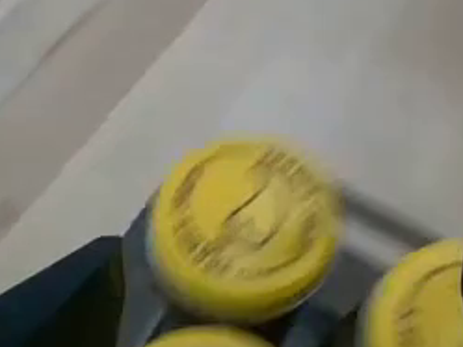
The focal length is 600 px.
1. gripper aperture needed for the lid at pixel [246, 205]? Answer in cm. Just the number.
4.9
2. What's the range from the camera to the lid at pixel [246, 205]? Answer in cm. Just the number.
15.8
